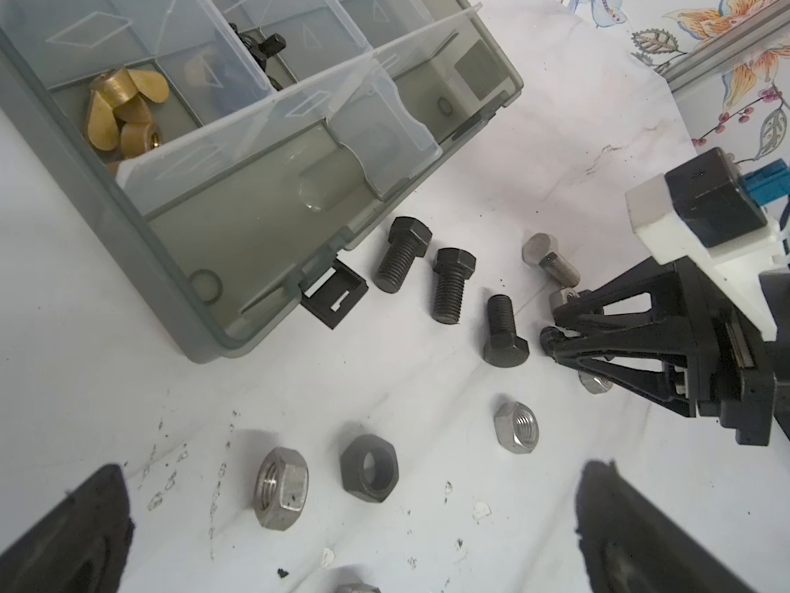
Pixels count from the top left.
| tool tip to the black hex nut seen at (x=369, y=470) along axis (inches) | 3 |
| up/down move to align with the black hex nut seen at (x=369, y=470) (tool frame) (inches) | 4 down |
